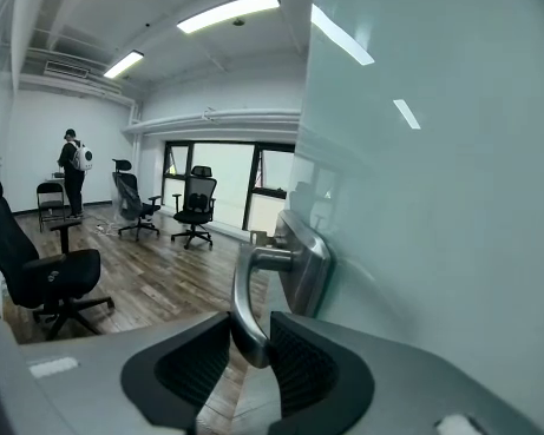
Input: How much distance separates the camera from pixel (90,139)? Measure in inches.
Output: 107.5 in
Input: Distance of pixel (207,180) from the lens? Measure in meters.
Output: 2.698 m
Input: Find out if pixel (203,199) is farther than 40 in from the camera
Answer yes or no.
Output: Yes
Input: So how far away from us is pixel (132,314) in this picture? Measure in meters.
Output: 1.114 m
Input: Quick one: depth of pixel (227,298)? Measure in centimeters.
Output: 170.5 cm
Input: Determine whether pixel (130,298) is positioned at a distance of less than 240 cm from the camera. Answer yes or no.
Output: Yes
